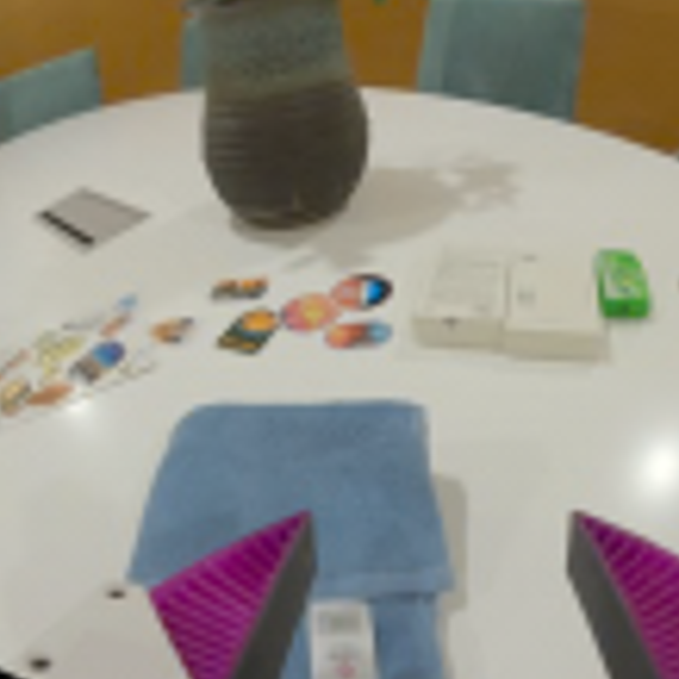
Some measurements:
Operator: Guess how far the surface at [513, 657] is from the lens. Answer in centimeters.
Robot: about 23.9 centimeters
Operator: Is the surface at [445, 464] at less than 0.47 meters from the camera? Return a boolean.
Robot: true
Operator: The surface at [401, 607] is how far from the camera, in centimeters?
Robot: about 25.3 centimeters
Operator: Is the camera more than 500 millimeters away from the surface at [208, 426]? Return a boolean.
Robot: false
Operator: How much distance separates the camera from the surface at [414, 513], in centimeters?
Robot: about 27.8 centimeters
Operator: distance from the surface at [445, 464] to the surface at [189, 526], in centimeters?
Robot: about 16.9 centimeters
